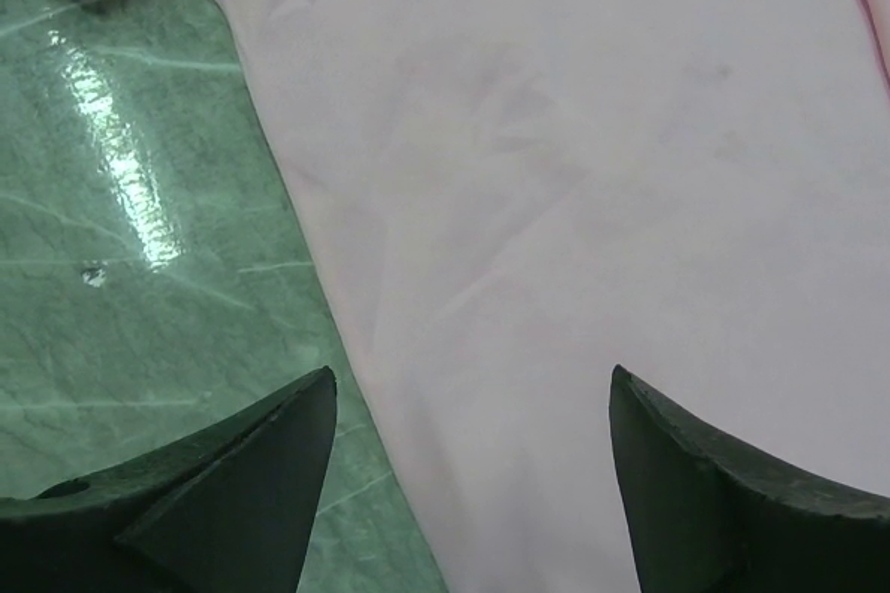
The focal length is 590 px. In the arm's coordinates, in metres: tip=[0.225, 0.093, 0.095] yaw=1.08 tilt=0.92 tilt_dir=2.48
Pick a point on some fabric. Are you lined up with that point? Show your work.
Fabric: at (563, 168)
Spot straight below the gripper: (431, 362)
Gap right in the picture ≈ 0.055 m
Gap up in the picture ≈ 0.080 m
Picture right, in the arm's axes = (cos(yaw), sin(yaw)) = (cos(1.08), sin(1.08)) = (0.471, 0.882)
Picture up, in the arm's axes = (-sin(yaw), cos(yaw)) = (-0.882, 0.471)
Move = gap right × picture right + gap up × picture up = 0.055 × (0.471, 0.882) + 0.080 × (-0.882, 0.471) = (-0.045, 0.086) m
Goal = tip + move = (0.225, 0.093) + (-0.045, 0.086) = (0.180, 0.179) m
Distance to move = √((-0.045)² + 0.086²) = 0.097 m
Lined up (within 0.02 m)? 0.097 ≥ 0.02, so no
